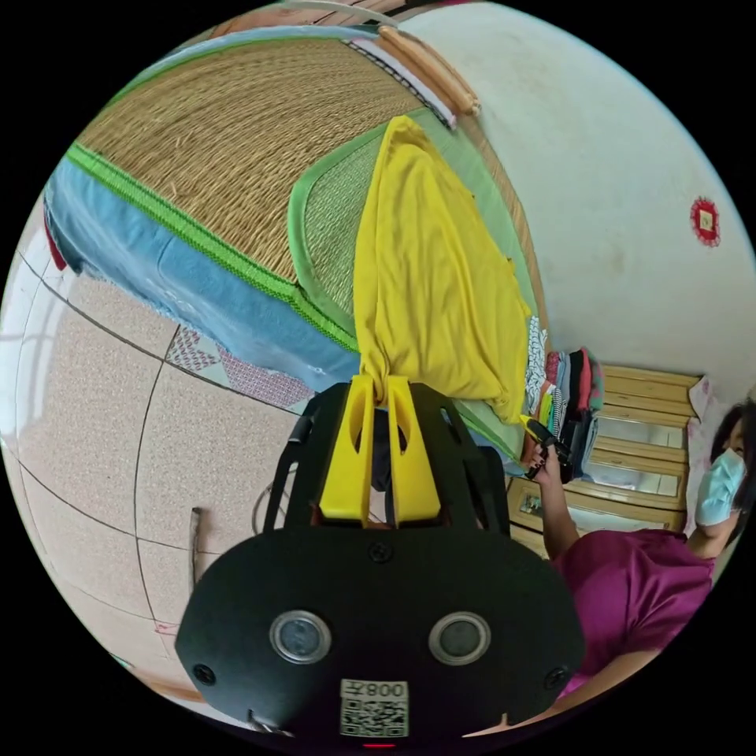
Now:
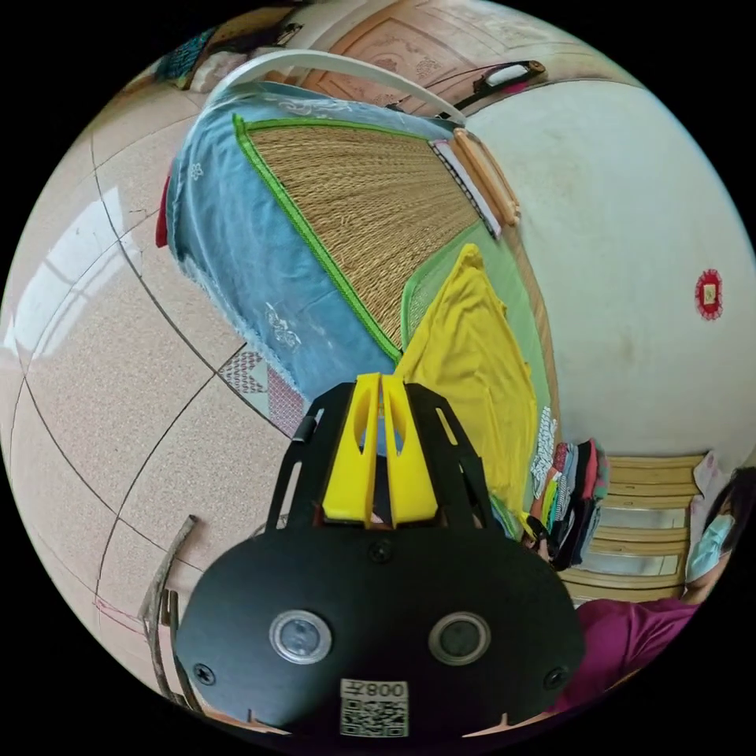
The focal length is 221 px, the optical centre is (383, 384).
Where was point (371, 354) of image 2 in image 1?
[257, 303]
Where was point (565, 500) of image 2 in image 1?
[560, 413]
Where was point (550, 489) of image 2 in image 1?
[545, 403]
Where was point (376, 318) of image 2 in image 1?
[243, 248]
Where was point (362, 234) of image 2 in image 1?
[212, 144]
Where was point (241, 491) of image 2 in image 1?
[229, 469]
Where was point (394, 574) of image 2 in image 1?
on the gripper
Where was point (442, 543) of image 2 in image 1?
on the gripper
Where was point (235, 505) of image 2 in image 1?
[228, 484]
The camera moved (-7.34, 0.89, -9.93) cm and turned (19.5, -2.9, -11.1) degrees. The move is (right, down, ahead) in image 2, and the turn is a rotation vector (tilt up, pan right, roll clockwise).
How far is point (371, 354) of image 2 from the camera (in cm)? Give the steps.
In image 1: (257, 303)
Lens distortion: too large to triangulate
Depth by eye ~ 28.0 cm
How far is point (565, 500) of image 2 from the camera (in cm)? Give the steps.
In image 1: (560, 413)
Lens distortion: too large to triangulate
Depth by eye ~ 87.0 cm
